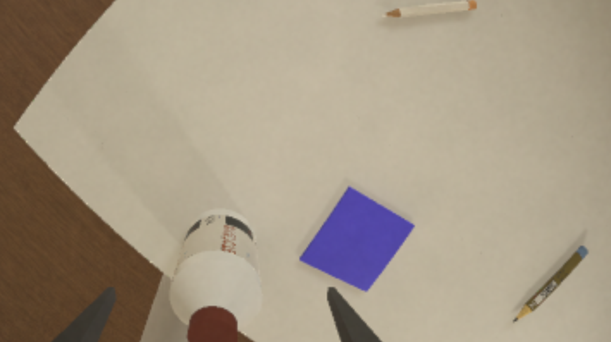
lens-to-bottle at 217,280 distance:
23 centimeters
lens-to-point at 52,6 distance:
80 centimeters
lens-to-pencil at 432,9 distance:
30 centimeters
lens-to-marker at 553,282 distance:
42 centimeters
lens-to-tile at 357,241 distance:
35 centimeters
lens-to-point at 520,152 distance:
37 centimeters
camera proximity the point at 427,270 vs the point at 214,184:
the point at 214,184
